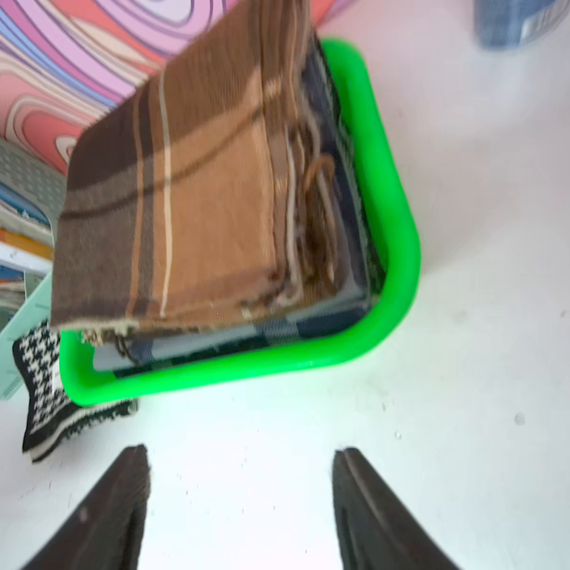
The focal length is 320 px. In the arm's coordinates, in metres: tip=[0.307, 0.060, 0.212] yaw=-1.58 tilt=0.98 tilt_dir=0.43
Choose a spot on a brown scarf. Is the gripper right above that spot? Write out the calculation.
Brown scarf: at (190, 207)
Going straight down, the gripper lands at: (385, 441)
Gap right in the image ≈ -0.085 m
Gap up in the image ≈ 0.148 m
Image right, in the arm's axes = (cos(yaw), sin(yaw)) = (cos(-1.58), sin(-1.58)) = (-0.009, -1.000)
Image up, in the arm's axes = (-sin(yaw), cos(yaw)) = (1.000, -0.009)
Move = gap right × image right + gap up × image up = -0.085 × (-0.009, -1.000) + 0.148 × (1.000, -0.009) = (0.149, 0.084) m
New position = tip + move = (0.307, 0.060) + (0.149, 0.084) = (0.456, 0.144) m
Distance to move = √(0.149² + 0.084²) = 0.171 m
Lined up (within 0.02 m)? 0.171 ≥ 0.02, so no
